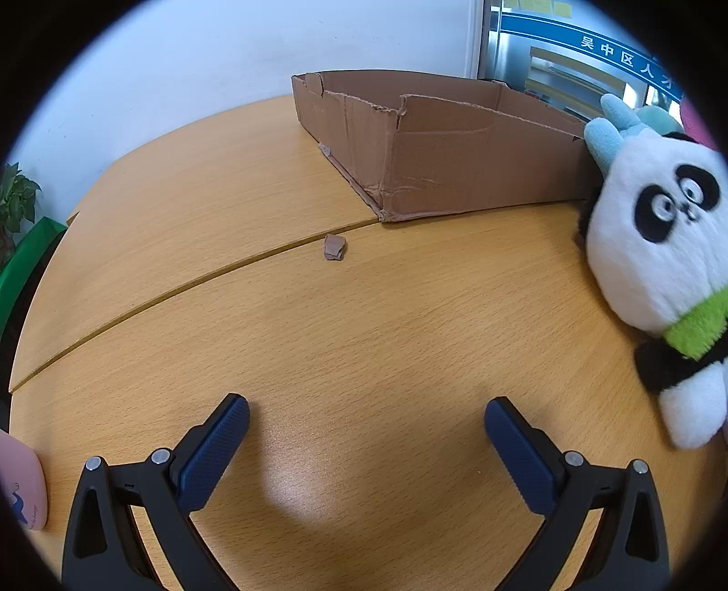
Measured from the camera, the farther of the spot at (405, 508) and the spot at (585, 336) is the spot at (585, 336).
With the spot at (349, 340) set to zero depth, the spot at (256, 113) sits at 31.6 centimeters.
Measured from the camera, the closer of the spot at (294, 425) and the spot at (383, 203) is the spot at (294, 425).
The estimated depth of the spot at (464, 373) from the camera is 12.3 centimeters.
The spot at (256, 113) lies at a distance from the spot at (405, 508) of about 66.5 centimeters.
